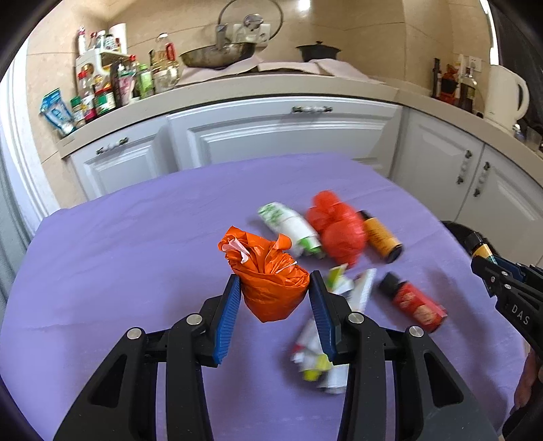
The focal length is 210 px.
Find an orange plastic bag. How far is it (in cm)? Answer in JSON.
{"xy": [274, 284], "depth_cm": 10.5}
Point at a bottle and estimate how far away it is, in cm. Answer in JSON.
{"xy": [406, 296], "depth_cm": 14.1}
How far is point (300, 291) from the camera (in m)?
0.107
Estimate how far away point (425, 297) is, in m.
0.134
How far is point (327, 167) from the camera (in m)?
0.355
